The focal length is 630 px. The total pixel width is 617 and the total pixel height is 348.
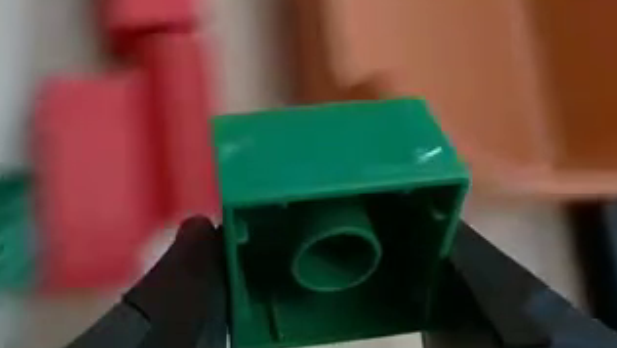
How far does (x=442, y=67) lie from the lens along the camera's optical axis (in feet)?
0.901

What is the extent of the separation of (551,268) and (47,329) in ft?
0.652

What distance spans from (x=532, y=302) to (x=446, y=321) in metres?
0.011

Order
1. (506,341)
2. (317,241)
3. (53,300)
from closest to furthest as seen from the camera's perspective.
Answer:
(506,341), (317,241), (53,300)

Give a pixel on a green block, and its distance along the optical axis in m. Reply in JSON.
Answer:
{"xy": [336, 225], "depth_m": 0.082}

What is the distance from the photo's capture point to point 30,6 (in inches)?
8.10

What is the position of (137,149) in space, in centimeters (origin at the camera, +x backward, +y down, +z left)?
(-18.0, -0.7, 5.0)

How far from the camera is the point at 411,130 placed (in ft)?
0.279

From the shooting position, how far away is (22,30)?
0.203 m

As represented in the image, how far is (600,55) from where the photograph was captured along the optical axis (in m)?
0.272

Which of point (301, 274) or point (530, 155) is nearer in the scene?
point (301, 274)

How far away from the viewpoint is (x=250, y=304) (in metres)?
0.094

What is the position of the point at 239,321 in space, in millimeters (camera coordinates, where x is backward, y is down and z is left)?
(-91, 21, 10)

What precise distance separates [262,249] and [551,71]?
0.236 metres

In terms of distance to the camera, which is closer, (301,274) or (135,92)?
(301,274)

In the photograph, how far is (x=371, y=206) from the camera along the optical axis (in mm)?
90

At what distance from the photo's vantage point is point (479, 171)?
17.6cm
